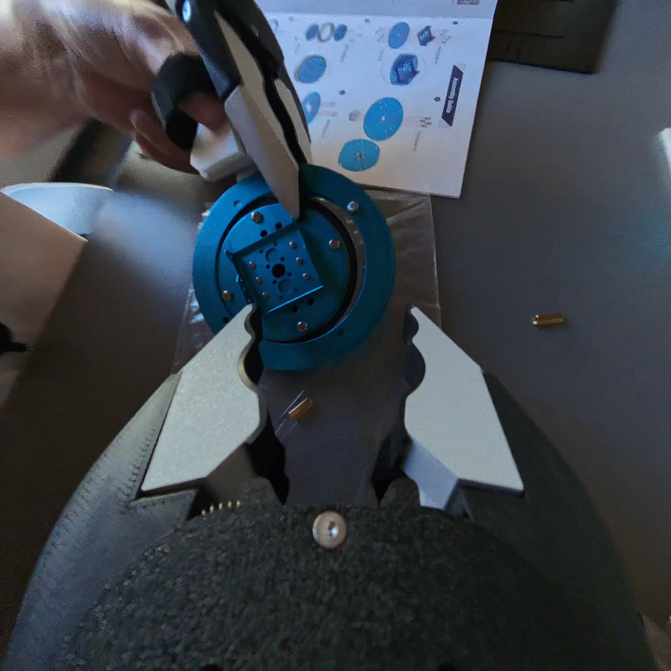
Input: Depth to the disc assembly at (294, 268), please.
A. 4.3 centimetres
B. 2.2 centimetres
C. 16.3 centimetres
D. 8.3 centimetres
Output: C. 16.3 centimetres
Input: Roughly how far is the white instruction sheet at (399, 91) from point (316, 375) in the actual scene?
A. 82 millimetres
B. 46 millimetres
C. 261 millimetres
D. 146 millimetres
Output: C. 261 millimetres
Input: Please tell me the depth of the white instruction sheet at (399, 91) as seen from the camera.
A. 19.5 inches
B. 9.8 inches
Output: B. 9.8 inches
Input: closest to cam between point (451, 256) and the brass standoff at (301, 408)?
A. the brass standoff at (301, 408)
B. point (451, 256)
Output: A. the brass standoff at (301, 408)
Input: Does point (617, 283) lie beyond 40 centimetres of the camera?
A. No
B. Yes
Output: A. No
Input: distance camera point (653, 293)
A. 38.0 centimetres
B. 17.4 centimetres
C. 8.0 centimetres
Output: B. 17.4 centimetres
